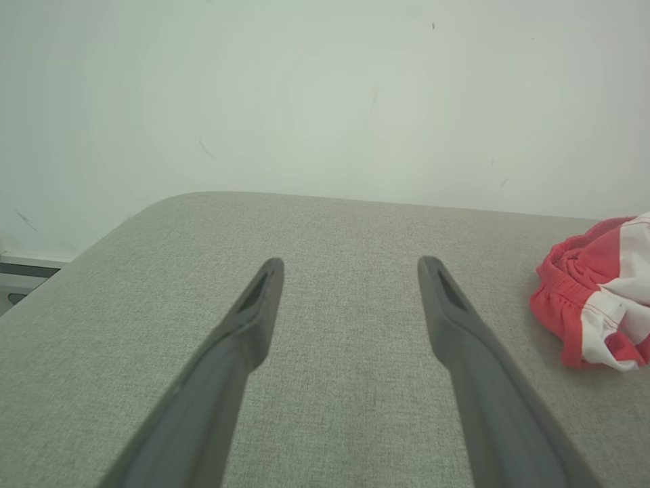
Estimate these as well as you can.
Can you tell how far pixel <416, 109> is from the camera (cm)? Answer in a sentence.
The distance from the camera to pixel <416, 109> is 57.9cm.

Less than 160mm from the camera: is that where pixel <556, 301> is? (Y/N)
N

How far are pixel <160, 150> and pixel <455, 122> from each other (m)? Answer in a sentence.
The actual distance between pixel <160, 150> and pixel <455, 122> is close to 0.556m.

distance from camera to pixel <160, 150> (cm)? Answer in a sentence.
The distance from the camera to pixel <160, 150> is 66.7cm.

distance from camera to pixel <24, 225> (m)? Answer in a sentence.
The camera is separated from pixel <24, 225> by 0.785m.

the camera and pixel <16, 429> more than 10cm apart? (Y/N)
Y

